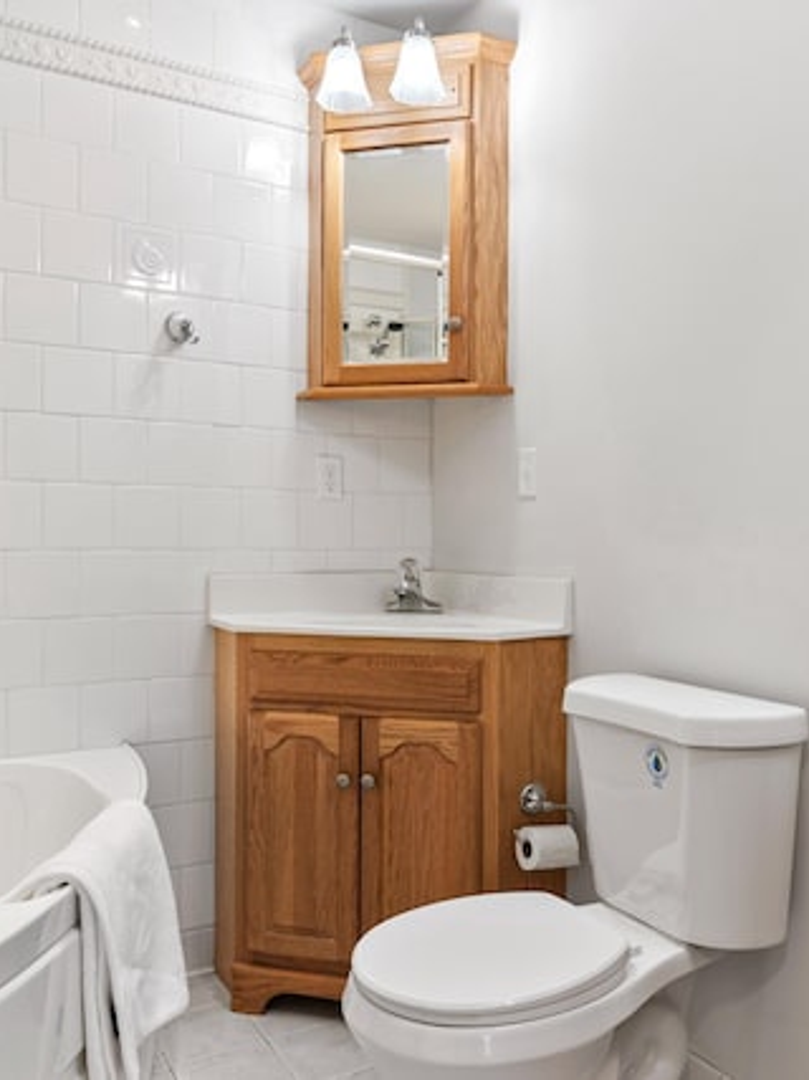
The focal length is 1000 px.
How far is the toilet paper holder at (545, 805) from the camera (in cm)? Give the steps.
Opposite edges: (523, 786), (568, 820)
Real span ≈ 12.4 cm
Apparent span = √((568 − 523)² + (820 − 786)²) = 56 px
Depth = focal length × real span / apparent span = 1000 × 12.4 / 56 = 221.4 cm
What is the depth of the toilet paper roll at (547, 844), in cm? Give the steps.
Opposite edges: (513, 846), (580, 846)
Real span ≈ 14.0 cm
Apparent span = 580 − 513 = 67 px
Depth = focal length × real span / apparent span = 1000 × 14.0 / 67 = 209.0 cm
